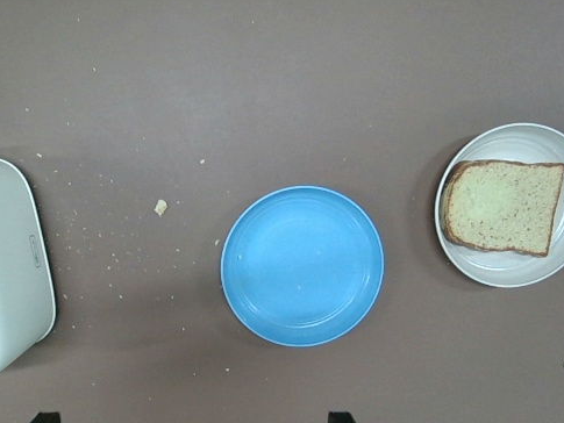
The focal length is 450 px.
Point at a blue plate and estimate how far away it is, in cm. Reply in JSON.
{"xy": [302, 258], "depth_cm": 56.5}
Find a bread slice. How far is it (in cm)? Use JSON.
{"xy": [498, 205], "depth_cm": 54.3}
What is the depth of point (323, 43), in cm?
53.0
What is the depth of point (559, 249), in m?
0.557
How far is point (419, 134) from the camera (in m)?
0.549
